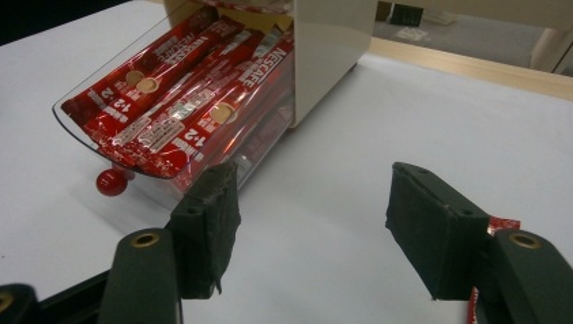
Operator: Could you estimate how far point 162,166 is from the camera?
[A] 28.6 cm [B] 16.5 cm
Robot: B
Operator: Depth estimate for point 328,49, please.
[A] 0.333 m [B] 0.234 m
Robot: B
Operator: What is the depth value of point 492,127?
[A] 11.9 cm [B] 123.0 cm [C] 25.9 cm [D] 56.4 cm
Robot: C
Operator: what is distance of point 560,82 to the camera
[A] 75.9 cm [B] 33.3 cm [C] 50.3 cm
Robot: B
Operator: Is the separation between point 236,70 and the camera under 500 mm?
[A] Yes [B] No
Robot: A
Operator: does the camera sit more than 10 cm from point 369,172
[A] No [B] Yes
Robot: B
